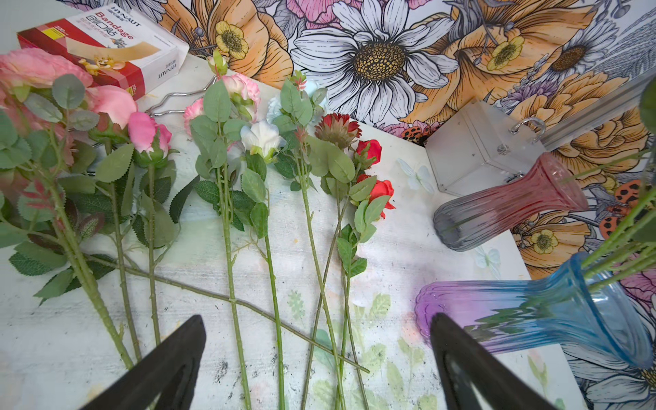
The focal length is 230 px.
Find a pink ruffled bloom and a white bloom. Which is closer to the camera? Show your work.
Pink ruffled bloom: pixel (108, 98), depth ~ 26.4 cm
White bloom: pixel (263, 140), depth ~ 34.7 cm
Depths: 26.4 < 34.7
Answer: pink ruffled bloom
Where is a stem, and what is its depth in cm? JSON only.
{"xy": [151, 167], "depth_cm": 28.6}
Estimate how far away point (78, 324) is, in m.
0.218
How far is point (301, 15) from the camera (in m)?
0.396
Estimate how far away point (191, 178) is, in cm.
32.6
